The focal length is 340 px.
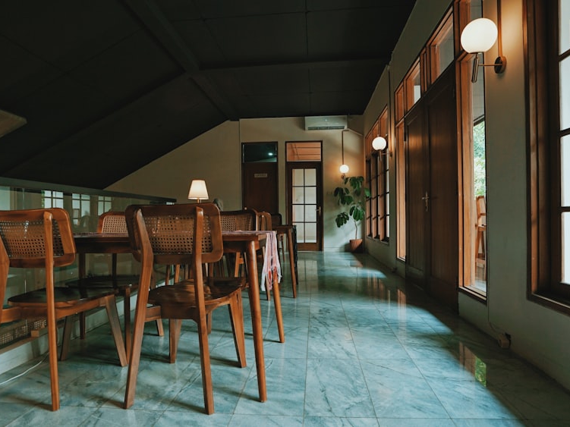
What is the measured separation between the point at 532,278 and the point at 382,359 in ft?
2.91

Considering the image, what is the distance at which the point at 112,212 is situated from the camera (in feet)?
8.92

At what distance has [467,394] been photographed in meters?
1.51

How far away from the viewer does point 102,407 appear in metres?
1.46

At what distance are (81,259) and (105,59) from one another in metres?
3.50

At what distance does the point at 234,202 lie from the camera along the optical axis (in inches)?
323

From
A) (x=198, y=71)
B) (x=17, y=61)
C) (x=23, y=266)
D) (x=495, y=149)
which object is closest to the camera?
(x=23, y=266)

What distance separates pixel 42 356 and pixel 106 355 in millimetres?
376

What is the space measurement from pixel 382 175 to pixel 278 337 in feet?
14.9

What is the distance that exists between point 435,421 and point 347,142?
726cm

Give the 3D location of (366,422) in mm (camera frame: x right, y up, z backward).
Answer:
(312, -802, -1315)

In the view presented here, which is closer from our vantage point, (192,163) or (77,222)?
(77,222)

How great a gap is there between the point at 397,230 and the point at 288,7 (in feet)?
10.2

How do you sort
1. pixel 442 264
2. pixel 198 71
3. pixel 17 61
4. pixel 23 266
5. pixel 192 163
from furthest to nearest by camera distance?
pixel 192 163 → pixel 198 71 → pixel 17 61 → pixel 442 264 → pixel 23 266

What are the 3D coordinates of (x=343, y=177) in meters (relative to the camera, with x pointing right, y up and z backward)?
(1.38, 0.86, -8.05)

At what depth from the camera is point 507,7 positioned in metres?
1.98

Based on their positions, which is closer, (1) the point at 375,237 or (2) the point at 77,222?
(2) the point at 77,222

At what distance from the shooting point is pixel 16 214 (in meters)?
1.49

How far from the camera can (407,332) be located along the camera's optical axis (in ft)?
7.68

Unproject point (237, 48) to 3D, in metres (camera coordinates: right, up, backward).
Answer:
(-0.68, 2.37, -4.94)

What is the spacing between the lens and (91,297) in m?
1.67

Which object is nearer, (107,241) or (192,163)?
(107,241)

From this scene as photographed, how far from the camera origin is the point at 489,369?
175cm
